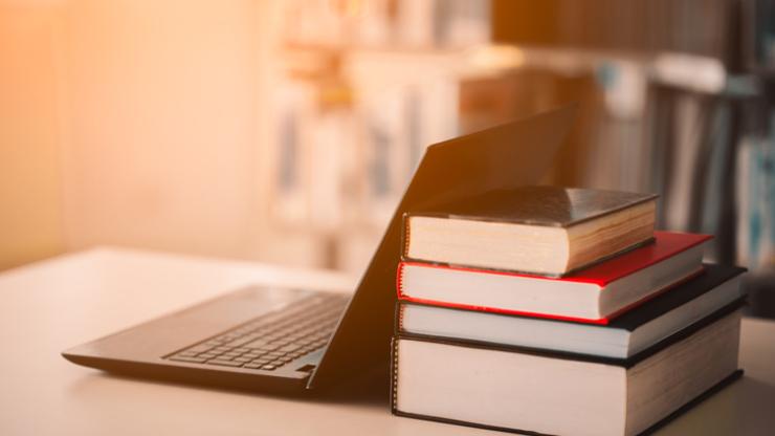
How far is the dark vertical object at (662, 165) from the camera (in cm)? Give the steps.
Endpoints: (662, 84), (662, 229)
Real size ≈ 31.9 cm
Size in pixels = 229 - 84 = 145 px
Focal length ≈ 2080 px
Distance = focal length · real size / size in pixels = 2080 · 31.9 / 145 = 457.6 cm
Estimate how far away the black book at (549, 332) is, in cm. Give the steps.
Endpoints: (399, 330), (743, 288)
Real size ≈ 27.1 cm
Size in pixels = √((743 - 399)² + (330 - 288)²) = 347 px
Distance = focal length · real size / size in pixels = 2080 · 27.1 / 347 = 162.4 cm
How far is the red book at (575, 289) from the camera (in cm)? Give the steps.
Endpoints: (399, 299), (702, 265)
Real size ≈ 23.8 cm
Size in pixels = √((702 - 399)² + (299 - 265)²) = 305 px
Distance = focal length · real size / size in pixels = 2080 · 23.8 / 305 = 162.3 cm
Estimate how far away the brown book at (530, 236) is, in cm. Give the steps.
Endpoints: (404, 223), (653, 236)
Real size ≈ 19.5 cm
Size in pixels = √((653 - 404)² + (236 - 223)²) = 249 px
Distance = focal length · real size / size in pixels = 2080 · 19.5 / 249 = 162.9 cm
